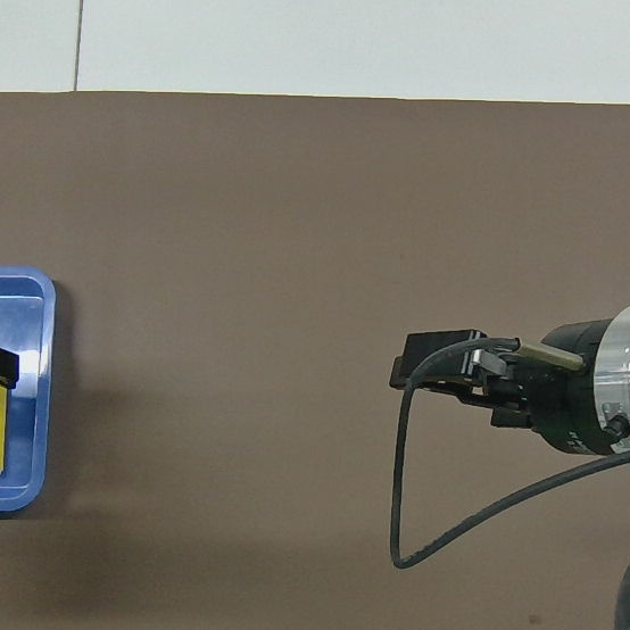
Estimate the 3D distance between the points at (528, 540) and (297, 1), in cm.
70.4
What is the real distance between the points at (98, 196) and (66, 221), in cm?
4.7
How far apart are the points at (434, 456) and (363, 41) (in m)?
0.509
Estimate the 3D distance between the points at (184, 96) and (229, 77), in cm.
5.7
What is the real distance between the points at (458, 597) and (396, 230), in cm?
42.6
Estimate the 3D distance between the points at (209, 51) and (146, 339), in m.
0.359
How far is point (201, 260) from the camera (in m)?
0.901
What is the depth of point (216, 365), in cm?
88.7
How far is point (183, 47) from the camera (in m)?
0.938
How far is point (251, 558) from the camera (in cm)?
85.4
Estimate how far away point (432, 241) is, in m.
0.913
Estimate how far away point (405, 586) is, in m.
0.853
